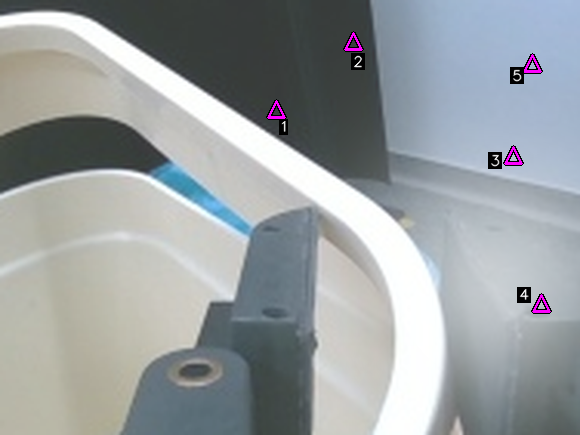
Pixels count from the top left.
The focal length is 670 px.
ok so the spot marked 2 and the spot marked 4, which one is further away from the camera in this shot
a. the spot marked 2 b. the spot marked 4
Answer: a
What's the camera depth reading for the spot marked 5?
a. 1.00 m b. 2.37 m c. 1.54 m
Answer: c
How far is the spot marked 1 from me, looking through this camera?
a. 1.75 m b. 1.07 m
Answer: a
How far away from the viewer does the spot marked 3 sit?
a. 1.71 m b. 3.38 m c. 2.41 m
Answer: a
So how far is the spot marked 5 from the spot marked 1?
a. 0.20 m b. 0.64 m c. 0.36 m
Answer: b
